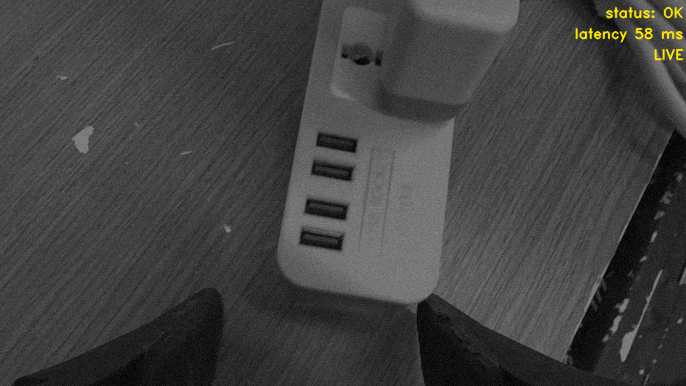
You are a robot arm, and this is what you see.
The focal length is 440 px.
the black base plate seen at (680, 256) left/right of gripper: Right.
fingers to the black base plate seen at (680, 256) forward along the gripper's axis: 2.8 centimetres.
